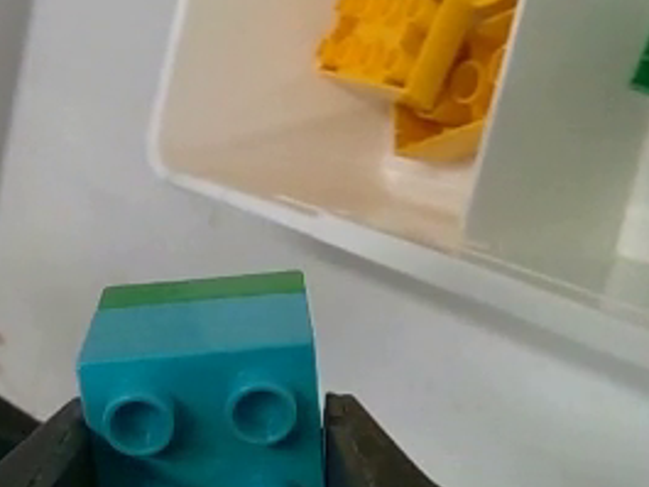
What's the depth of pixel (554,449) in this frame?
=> About 28.9 cm.
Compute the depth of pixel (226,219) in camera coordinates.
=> About 43.7 cm.
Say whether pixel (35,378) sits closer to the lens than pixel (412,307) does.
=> No.
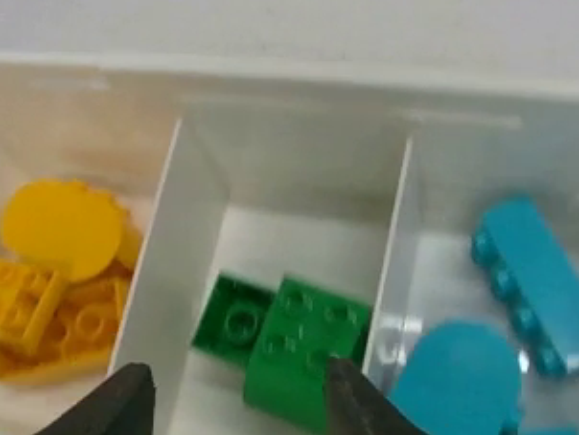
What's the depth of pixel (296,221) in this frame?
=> About 32.7 cm.
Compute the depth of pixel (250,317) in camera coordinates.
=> About 28.0 cm.
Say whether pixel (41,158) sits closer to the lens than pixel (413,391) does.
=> No.
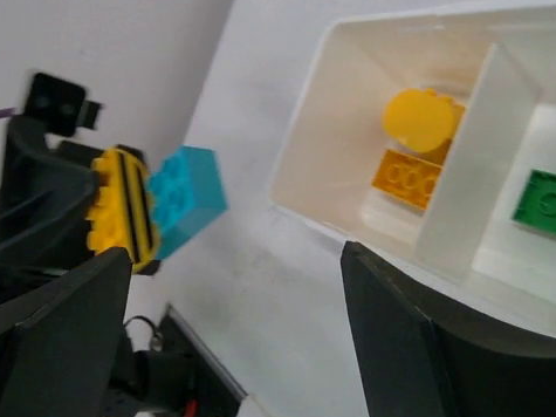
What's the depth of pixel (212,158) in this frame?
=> About 21.4 cm.
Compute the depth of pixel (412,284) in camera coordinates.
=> About 10.6 cm.
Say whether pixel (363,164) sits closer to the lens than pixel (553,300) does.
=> No.
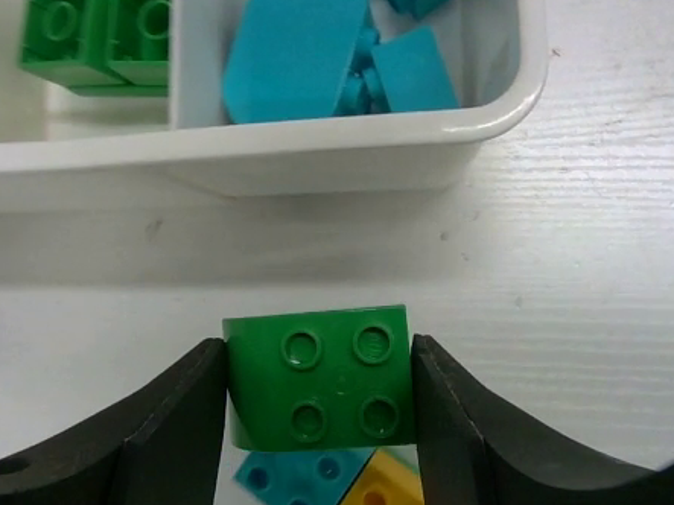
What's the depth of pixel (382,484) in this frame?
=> About 17.8 cm.
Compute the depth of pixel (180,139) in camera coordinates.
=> About 12.9 cm.
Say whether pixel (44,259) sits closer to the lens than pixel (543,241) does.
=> No.
